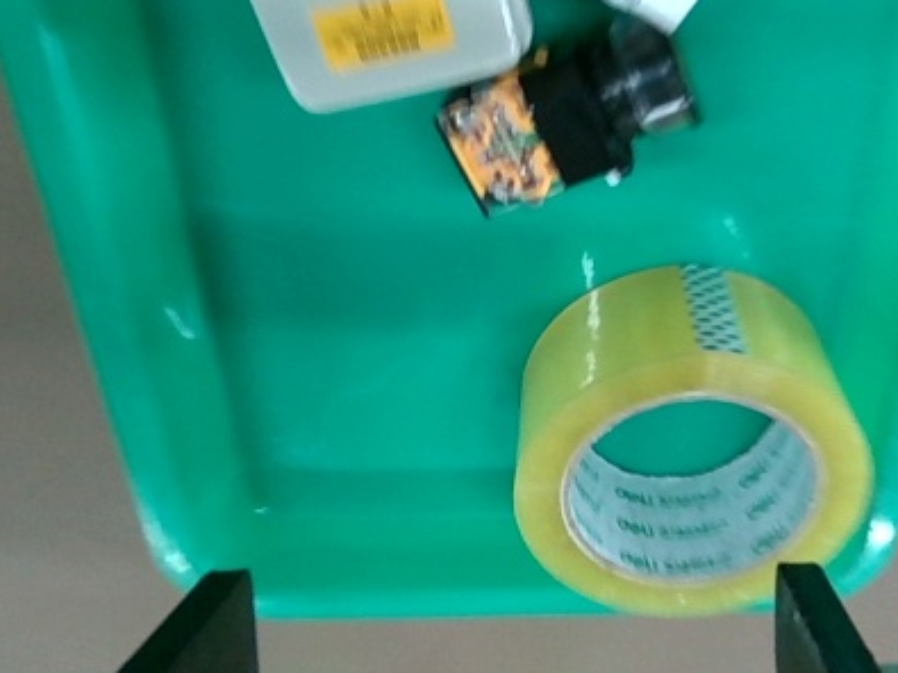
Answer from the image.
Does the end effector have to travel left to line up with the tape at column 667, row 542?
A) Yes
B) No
B) No
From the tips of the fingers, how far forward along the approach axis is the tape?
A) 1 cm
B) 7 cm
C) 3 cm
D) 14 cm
D) 14 cm
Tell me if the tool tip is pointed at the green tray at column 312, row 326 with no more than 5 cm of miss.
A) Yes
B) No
B) No
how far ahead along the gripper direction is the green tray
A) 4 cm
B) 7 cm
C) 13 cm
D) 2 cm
C) 13 cm
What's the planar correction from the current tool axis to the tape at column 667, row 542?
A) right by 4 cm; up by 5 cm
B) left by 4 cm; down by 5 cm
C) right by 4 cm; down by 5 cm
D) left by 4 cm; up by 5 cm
C) right by 4 cm; down by 5 cm
